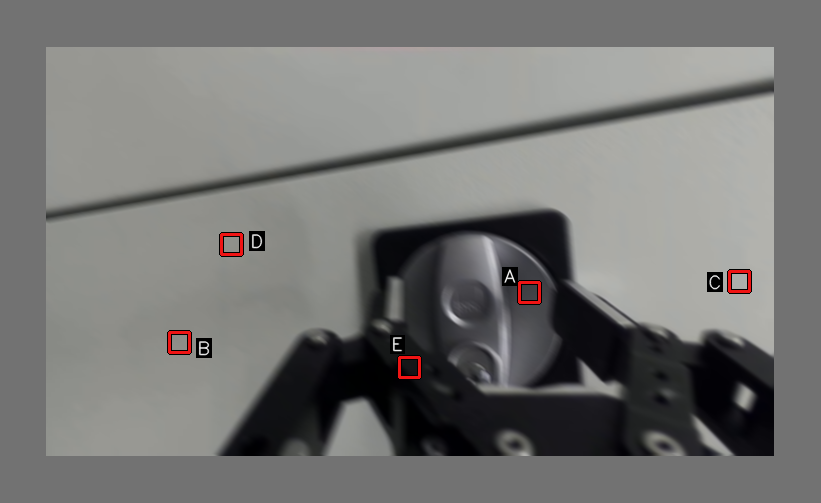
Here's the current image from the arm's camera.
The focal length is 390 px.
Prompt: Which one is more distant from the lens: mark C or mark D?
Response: Mark D, by depth.

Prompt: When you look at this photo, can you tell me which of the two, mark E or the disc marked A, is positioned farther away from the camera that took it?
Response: The farther one is the disc marked A.

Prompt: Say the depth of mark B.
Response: Approximately 22.5 cm.

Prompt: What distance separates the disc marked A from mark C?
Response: ~7.9 cm

